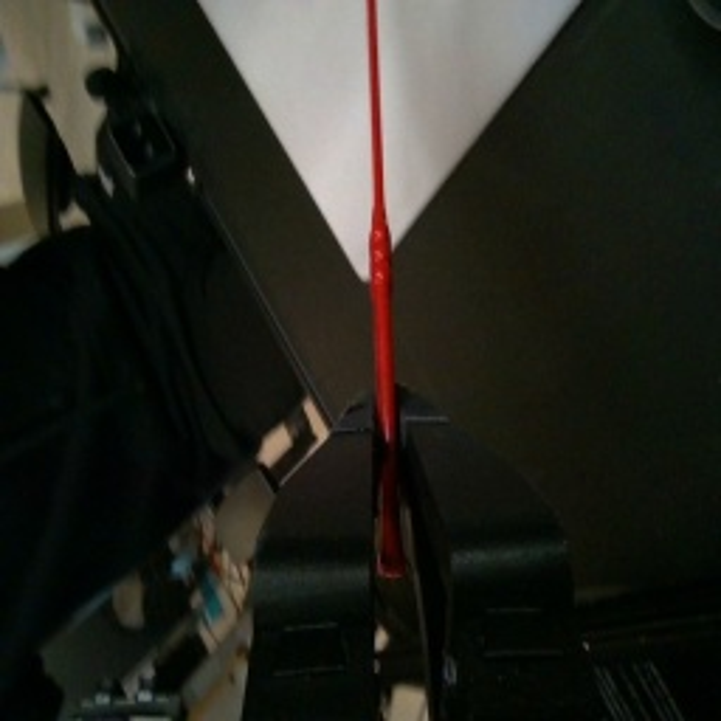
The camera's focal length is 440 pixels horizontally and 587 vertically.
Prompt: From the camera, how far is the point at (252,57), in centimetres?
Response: About 32.0 cm.

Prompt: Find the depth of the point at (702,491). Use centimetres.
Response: About 22.4 cm.

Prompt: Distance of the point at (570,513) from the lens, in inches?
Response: About 10.9 in.

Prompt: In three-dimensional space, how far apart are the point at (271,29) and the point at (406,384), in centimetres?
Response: About 20.7 cm.

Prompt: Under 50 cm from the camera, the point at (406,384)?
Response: Yes.

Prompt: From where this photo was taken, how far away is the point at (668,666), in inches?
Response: About 10.3 in.

